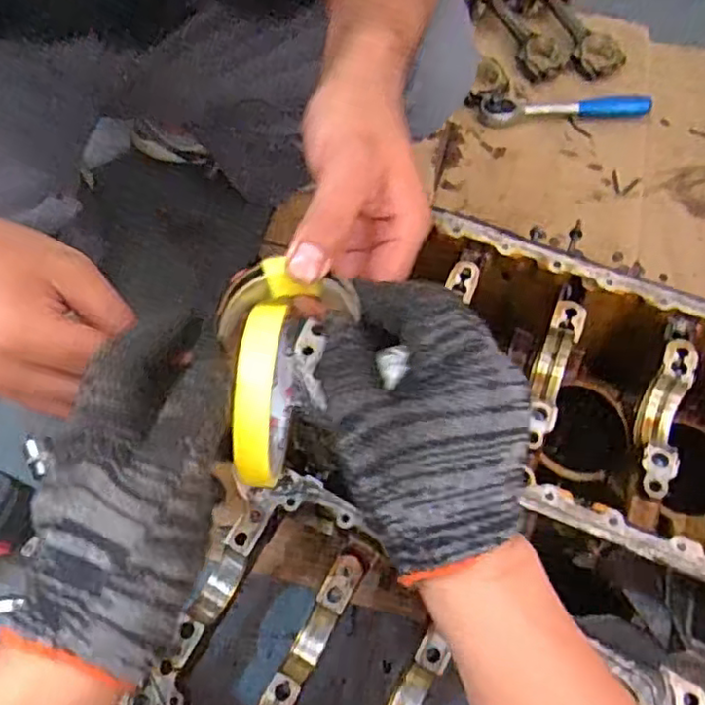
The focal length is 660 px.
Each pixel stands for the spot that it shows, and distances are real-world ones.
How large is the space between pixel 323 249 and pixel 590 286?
34.2cm

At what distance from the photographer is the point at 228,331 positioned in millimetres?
293

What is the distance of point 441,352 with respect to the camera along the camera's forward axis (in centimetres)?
26.6

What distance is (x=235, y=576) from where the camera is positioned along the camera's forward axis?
1.921 feet

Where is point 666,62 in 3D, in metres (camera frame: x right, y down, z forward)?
(0.478, -0.441, 0.999)

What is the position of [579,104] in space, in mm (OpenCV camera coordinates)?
(327, -356, 944)

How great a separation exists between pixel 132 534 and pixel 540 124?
876mm

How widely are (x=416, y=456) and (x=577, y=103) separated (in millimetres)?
823

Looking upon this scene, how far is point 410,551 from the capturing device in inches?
10.75

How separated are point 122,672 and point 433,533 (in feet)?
0.420

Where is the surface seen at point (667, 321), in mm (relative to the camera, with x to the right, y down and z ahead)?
(273, -27, 569)

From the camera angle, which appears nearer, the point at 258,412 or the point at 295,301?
the point at 258,412

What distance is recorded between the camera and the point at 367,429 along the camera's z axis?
0.275m

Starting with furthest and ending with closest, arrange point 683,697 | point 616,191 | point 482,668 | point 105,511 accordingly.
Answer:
point 616,191 > point 683,697 > point 482,668 > point 105,511

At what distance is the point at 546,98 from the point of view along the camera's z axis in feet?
3.208

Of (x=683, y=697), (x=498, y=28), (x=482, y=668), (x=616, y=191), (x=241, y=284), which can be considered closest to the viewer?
(x=482, y=668)

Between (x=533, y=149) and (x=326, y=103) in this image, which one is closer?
(x=326, y=103)

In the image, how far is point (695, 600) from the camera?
49.9 centimetres

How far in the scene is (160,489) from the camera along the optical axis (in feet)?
0.799

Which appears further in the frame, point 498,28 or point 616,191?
point 498,28

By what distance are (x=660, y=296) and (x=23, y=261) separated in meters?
0.486

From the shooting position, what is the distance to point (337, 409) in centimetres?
28.6

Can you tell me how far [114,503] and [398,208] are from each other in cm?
18.6
